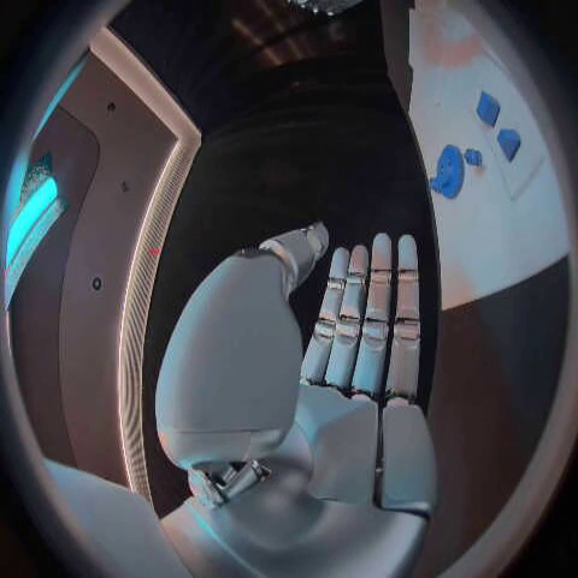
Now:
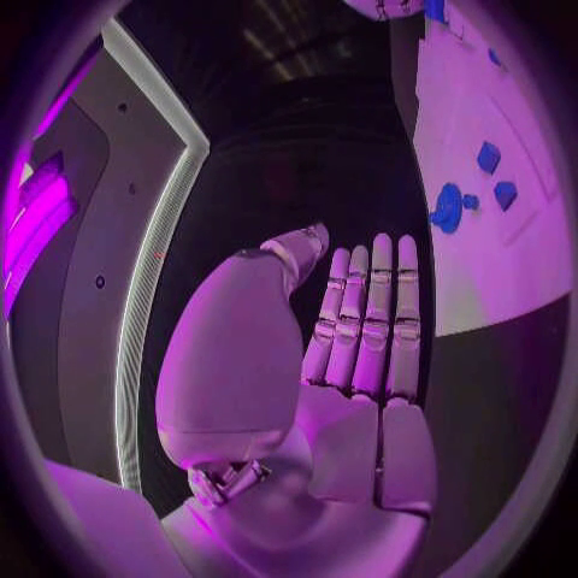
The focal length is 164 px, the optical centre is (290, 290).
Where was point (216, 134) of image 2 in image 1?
[207, 125]
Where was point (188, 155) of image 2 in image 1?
[180, 149]
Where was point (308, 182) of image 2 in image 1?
[303, 166]
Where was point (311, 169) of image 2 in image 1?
[305, 152]
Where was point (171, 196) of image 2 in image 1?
[164, 192]
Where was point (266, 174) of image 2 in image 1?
[260, 161]
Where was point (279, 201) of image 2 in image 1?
[274, 187]
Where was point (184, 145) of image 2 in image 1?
[175, 138]
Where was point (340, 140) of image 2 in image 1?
[334, 122]
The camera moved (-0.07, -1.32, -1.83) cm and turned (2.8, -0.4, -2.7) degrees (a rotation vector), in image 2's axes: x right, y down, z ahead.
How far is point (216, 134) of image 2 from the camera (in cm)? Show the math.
Match in image 1: (207, 125)
Lens distortion: too large to triangulate
Depth ≈ 131.4 cm
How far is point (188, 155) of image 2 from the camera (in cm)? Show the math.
Match in image 1: (180, 149)
Lens distortion: too large to triangulate
Depth ≈ 128.2 cm
